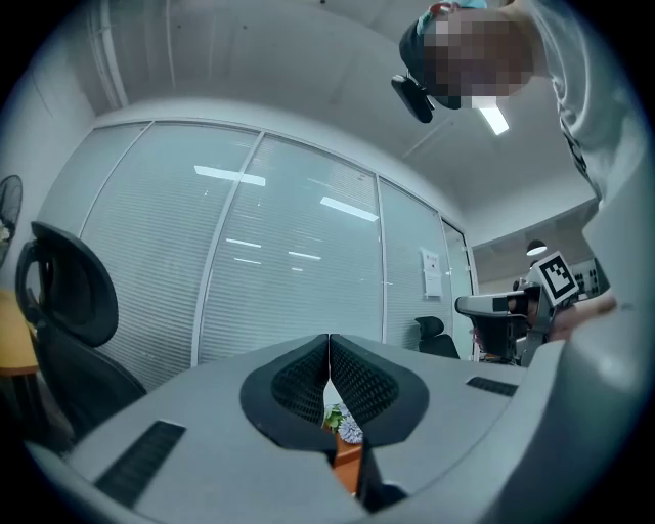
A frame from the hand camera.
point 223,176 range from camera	86 centimetres
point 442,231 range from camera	186 centimetres
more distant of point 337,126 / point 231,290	Point 337,126
